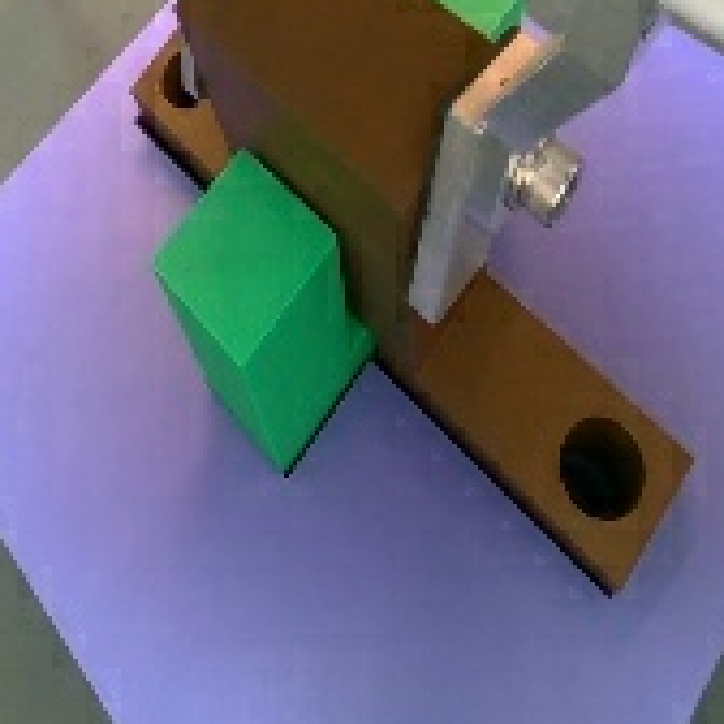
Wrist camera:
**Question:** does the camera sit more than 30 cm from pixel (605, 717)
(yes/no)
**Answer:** no

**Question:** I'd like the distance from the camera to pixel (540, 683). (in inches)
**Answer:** about 6.6 in

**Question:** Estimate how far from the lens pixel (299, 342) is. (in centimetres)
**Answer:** about 15.5 cm

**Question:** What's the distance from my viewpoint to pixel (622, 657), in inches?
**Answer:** about 6.6 in

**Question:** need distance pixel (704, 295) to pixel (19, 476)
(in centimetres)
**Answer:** about 19.6 cm

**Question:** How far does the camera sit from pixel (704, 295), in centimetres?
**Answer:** about 19.6 cm

